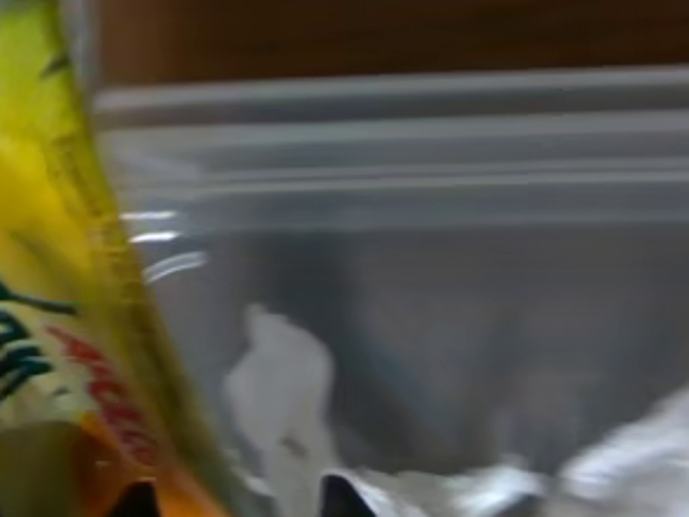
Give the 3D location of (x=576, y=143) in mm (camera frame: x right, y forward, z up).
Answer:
(50, 177, 25)

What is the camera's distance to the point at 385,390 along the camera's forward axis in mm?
175

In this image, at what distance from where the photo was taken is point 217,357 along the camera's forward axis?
17.1 centimetres

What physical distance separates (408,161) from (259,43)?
43 mm

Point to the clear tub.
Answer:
(536, 157)

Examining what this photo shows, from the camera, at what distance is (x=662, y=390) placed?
0.584 feet

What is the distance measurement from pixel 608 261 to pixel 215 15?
0.10m

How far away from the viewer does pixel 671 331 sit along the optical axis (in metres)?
0.18

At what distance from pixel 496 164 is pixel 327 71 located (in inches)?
1.70

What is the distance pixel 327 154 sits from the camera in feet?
0.57

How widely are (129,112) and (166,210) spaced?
0.079 ft

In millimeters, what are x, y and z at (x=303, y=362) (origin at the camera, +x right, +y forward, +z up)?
(-10, 173, -24)

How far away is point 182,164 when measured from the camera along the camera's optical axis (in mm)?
171

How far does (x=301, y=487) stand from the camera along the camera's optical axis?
0.560 ft

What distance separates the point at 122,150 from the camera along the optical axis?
0.17 m
